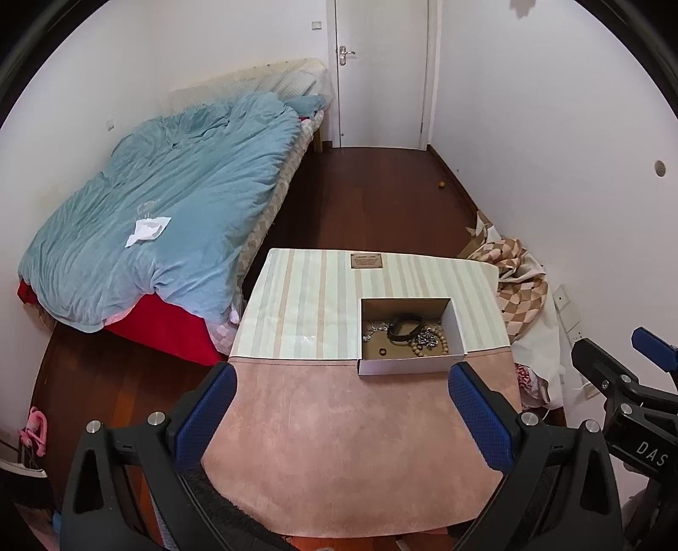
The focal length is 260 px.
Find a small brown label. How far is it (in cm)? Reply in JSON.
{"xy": [361, 261], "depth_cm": 62.5}
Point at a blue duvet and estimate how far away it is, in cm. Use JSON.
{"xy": [203, 167], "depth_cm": 76.5}
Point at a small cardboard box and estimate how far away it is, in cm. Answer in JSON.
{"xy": [398, 360], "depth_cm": 38.7}
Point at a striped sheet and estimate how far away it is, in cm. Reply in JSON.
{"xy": [302, 307], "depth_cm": 54.1}
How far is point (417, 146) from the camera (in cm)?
224.3
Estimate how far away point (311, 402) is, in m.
0.41
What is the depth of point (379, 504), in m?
0.29
